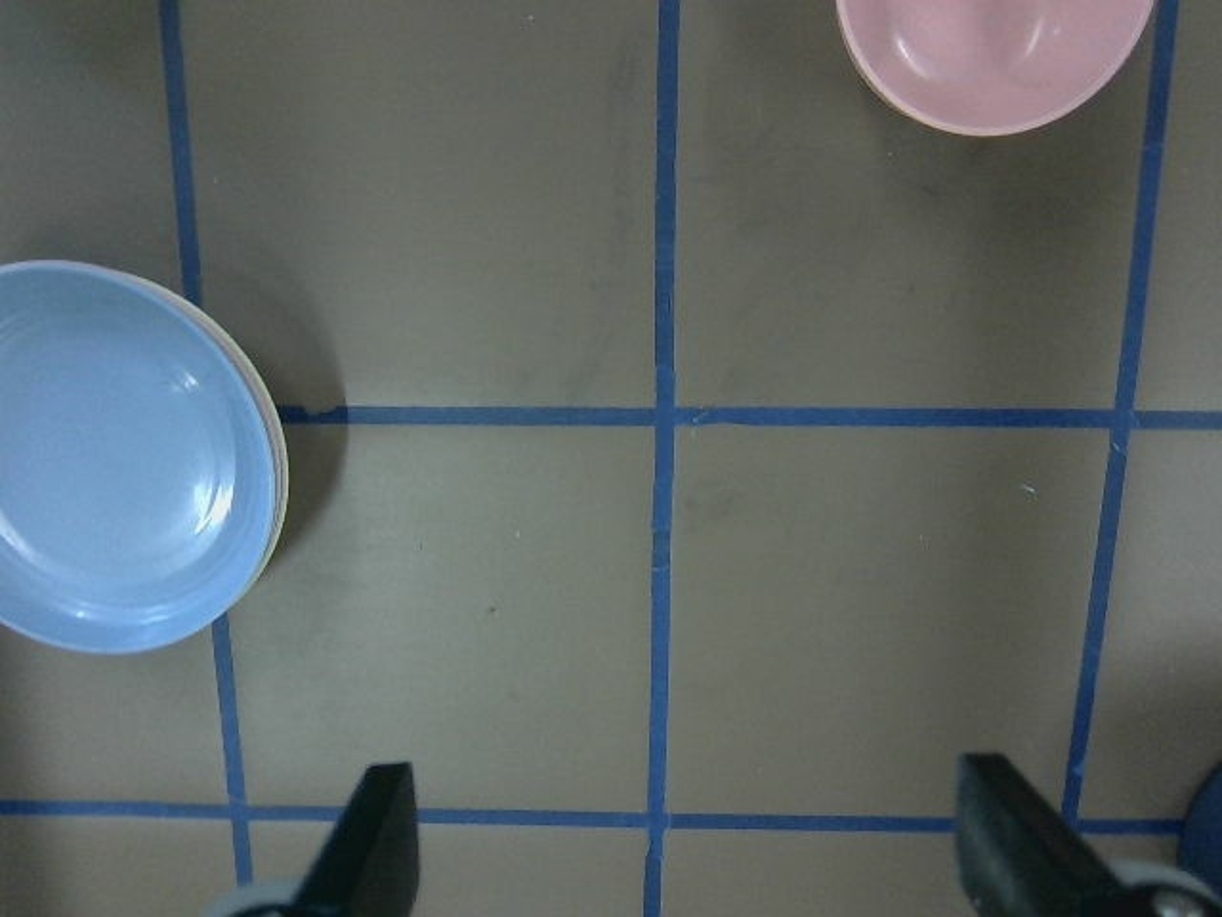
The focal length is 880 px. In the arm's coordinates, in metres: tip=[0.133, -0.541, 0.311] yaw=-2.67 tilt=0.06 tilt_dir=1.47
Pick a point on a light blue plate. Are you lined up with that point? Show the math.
Light blue plate: at (138, 457)
Where the gripper would land: (659, 482)
Offset right in the image ≈ -0.277 m
Offset up in the image ≈ 0.020 m
Image right, in the arm's axes = (cos(yaw), sin(yaw)) = (cos(-2.67), sin(-2.67)) = (-0.891, -0.454)
Image up, in the arm's axes = (-sin(yaw), cos(yaw)) = (0.454, -0.891)
Move = offset right × image right + offset up × image up = -0.277 × (-0.891, -0.454) + 0.020 × (0.454, -0.891) = (0.256, 0.108) m
Target = tip + move = (0.133, -0.541) + (0.256, 0.108) = (0.389, -0.433) m
Length of the move = √(0.256² + 0.108²) = 0.278 m
Lined up (within 0.02 m)? 0.278 ≥ 0.02, so no
